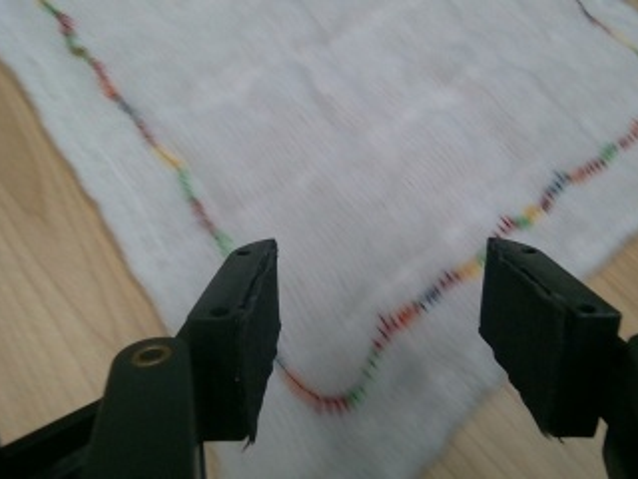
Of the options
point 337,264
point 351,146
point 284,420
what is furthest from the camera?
point 351,146

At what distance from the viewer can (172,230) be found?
14.3 cm

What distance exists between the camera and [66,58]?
17.3 centimetres

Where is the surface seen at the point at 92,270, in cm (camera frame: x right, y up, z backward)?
(-6.9, -0.9, -13.6)

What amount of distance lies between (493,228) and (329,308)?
0.217 feet

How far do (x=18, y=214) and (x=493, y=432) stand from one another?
0.16 metres

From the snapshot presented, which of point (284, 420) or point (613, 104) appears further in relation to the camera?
point (613, 104)

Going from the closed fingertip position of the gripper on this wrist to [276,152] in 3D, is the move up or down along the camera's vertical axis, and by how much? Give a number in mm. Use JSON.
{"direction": "up", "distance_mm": 38}

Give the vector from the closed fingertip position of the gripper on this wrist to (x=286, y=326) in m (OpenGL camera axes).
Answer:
(-0.025, -0.020, -0.020)

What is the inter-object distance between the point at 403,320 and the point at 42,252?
0.373 feet

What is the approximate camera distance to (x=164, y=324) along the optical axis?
0.427ft

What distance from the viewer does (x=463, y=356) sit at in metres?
0.13

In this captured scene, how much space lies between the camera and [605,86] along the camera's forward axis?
187mm

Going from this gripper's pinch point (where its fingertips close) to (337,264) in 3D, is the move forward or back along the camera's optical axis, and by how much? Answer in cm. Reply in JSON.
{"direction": "forward", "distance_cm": 3.0}

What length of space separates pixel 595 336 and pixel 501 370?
2.84 inches

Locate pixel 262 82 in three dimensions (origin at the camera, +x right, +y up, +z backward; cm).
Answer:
(-2.2, 6.2, -17.4)

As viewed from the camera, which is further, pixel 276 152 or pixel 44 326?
pixel 276 152

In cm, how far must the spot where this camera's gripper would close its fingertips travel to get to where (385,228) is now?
3.9

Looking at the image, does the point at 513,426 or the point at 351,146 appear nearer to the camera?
the point at 513,426

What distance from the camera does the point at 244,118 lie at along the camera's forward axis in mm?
165

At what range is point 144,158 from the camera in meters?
0.15

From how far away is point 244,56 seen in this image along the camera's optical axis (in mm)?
179

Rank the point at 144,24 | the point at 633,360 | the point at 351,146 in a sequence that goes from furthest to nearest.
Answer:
the point at 144,24 → the point at 351,146 → the point at 633,360

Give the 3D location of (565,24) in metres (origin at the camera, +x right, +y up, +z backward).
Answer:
(0.121, 0.105, -0.204)

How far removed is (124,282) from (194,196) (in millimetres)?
35

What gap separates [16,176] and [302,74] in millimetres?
108

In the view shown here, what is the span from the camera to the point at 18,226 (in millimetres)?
141
